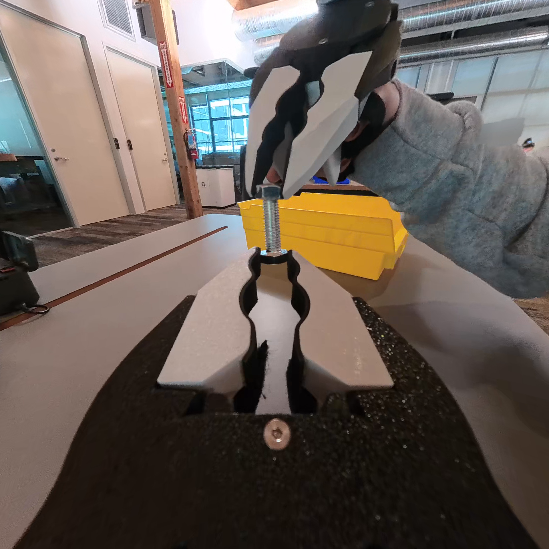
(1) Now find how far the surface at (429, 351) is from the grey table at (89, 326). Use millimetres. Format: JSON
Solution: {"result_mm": 377}
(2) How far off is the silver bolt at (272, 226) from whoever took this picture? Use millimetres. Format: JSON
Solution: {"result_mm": 132}
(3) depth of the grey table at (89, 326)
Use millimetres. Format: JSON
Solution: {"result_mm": 272}
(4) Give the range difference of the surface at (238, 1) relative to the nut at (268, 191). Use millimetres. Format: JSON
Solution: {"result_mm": 3787}
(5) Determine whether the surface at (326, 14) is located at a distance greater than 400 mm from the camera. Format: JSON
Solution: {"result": false}
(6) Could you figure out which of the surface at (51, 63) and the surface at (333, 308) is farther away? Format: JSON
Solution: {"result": "surface at (51, 63)"}
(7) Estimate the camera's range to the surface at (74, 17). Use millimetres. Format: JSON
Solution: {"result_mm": 2960}
